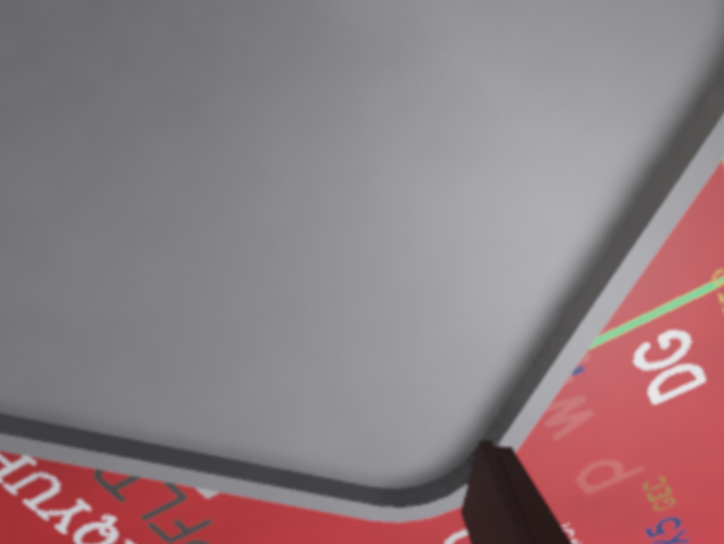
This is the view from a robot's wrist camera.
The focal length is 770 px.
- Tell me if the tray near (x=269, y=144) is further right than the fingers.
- yes
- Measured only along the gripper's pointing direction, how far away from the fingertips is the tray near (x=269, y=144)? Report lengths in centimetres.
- 10.2 centimetres
